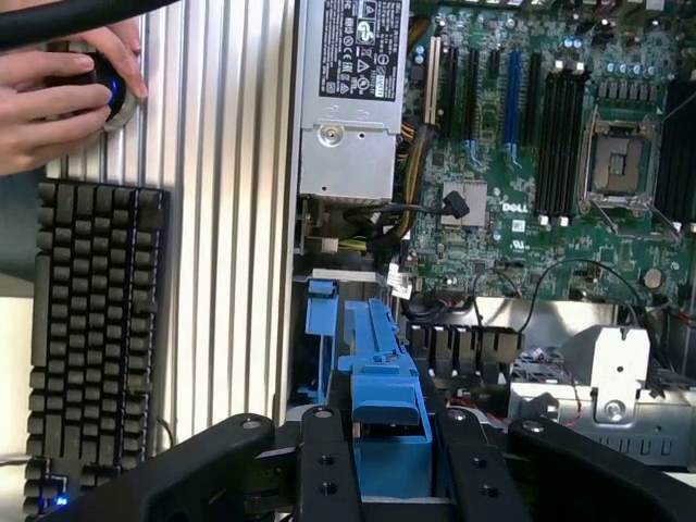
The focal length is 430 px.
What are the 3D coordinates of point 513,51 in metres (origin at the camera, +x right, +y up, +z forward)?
(0.163, 0.210, 0.417)

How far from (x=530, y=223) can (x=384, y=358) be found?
35.8 cm

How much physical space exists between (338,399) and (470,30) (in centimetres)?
42.3

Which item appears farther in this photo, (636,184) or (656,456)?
(636,184)

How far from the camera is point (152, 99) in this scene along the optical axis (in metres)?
0.447

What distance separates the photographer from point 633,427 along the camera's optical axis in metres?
0.378

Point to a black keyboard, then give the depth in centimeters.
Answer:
[92,326], 43.8 centimeters

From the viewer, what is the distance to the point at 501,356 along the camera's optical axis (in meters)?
0.376

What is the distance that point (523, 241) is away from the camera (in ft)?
1.456

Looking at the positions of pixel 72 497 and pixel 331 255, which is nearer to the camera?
pixel 331 255

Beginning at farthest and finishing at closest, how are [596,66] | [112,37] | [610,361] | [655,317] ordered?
[655,317] → [596,66] → [112,37] → [610,361]

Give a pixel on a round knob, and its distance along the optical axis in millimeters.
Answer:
(115,85), 417 millimeters

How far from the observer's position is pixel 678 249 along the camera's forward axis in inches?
17.58

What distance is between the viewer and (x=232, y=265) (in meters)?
0.462

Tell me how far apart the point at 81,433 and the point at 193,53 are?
1.366ft

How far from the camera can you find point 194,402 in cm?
47.6

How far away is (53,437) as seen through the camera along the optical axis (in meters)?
0.445

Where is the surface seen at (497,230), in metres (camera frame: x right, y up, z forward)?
(0.155, 0.037, 0.442)

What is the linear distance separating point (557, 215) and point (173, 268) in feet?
1.327
